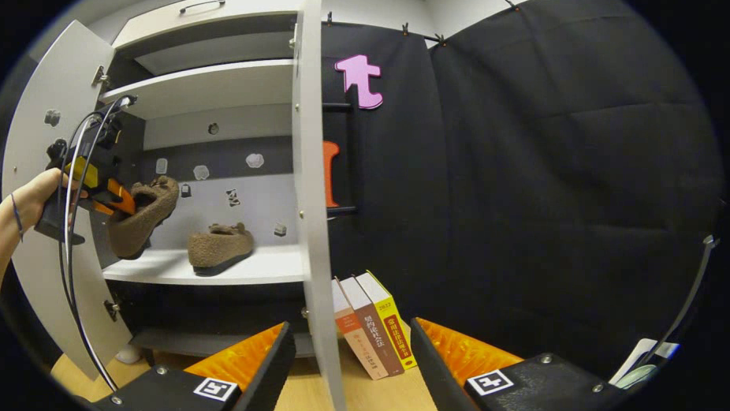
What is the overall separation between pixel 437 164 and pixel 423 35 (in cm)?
83.4

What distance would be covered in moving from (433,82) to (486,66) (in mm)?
293

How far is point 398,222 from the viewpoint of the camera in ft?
3.322

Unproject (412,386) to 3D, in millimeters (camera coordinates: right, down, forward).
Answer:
(120, 470, 427)

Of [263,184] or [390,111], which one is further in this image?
[390,111]

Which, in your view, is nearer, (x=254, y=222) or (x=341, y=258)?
(x=254, y=222)

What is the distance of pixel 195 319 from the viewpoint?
47.5 centimetres

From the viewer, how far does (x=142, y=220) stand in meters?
0.288

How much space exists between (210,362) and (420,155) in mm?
1043

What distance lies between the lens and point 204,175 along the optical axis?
630 mm

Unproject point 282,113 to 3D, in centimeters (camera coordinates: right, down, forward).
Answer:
(-24.8, -31.9, 69.2)

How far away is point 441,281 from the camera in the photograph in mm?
1059

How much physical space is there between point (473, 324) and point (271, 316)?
0.829 m

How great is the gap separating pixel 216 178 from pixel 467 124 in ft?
3.210

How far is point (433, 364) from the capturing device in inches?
3.75

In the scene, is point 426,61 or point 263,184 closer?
point 263,184

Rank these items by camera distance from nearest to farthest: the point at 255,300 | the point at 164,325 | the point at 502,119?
the point at 164,325, the point at 255,300, the point at 502,119

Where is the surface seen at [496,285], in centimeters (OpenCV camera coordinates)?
(51.1, 34.4, 83.0)

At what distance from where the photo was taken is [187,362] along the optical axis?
412 mm

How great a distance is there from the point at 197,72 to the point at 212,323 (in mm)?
665

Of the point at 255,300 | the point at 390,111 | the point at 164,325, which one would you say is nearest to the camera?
the point at 164,325

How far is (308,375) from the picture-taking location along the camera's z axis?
0.467 m

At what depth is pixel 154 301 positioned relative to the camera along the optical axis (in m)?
0.506
